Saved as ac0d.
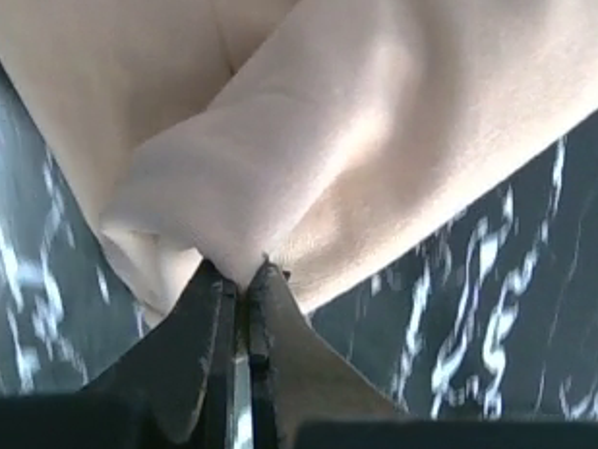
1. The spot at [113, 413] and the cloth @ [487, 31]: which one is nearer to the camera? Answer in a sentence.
The spot at [113, 413] is in front.
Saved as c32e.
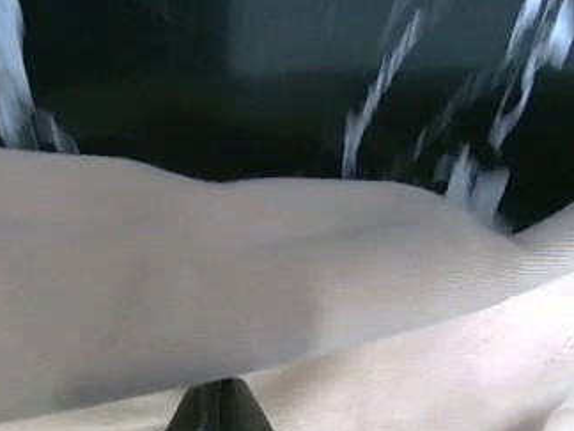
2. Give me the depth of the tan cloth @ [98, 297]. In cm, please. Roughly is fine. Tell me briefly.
Estimated at 11 centimeters.
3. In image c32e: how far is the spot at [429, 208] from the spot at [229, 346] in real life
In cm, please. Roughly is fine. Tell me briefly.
approx 5 centimeters
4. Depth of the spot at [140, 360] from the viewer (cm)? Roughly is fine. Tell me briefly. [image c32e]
Approximately 12 centimeters.
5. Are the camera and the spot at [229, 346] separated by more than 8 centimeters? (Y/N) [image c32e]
Y.
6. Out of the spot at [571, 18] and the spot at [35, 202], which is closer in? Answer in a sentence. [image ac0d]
The spot at [571, 18] is in front.
